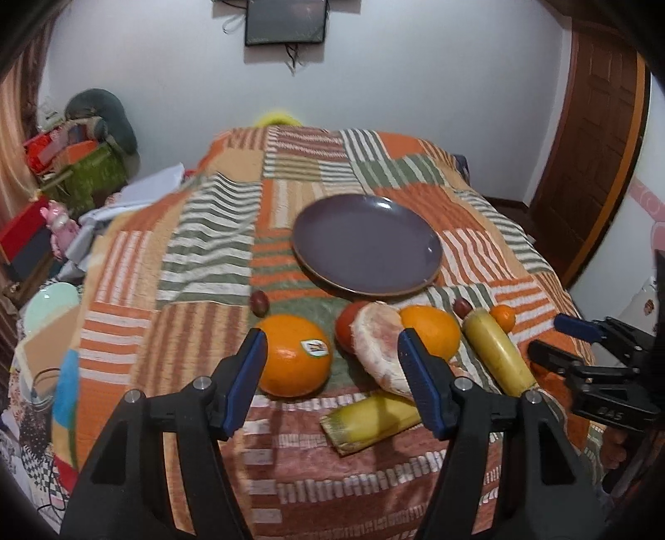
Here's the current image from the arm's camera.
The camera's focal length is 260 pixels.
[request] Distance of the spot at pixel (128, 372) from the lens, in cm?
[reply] Somewhere near 16.9 cm.
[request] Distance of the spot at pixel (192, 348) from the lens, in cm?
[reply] Somewhere near 19.5 cm.
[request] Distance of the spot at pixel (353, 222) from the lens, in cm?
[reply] Somewhere near 35.5 cm.
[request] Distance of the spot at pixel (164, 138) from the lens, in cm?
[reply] Somewhere near 109.7 cm.
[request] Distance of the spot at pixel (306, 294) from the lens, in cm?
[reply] Somewhere near 26.4 cm.
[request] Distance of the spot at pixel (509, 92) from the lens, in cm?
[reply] Somewhere near 112.5 cm.
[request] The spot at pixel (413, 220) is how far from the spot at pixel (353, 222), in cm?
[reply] The distance is about 8.9 cm.
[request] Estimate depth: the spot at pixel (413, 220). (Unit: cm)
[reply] 35.9 cm, roughly.
